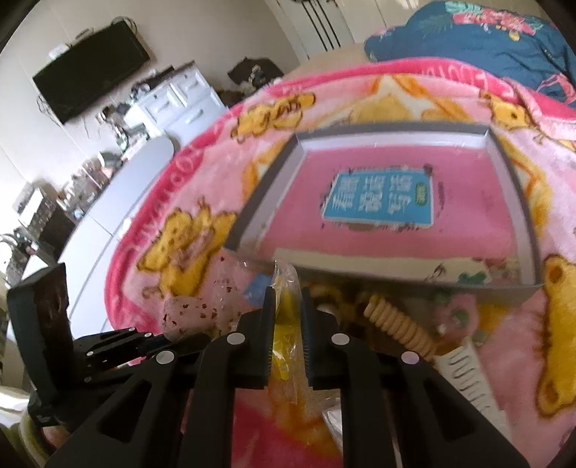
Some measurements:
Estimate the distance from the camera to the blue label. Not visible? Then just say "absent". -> 0.236 metres
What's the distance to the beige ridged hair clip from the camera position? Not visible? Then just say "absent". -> 0.130 metres
